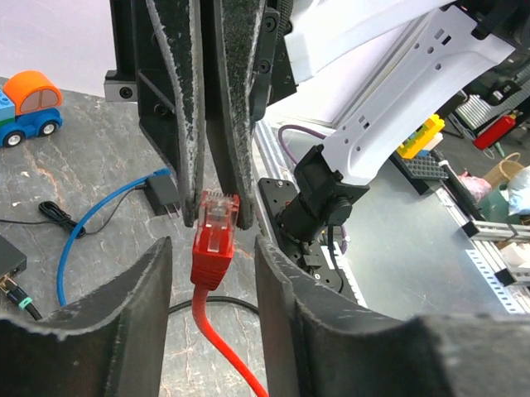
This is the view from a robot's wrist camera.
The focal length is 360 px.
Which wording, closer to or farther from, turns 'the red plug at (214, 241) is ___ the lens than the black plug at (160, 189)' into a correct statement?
Closer to.

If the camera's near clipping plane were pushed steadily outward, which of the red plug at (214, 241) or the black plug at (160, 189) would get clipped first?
The red plug.

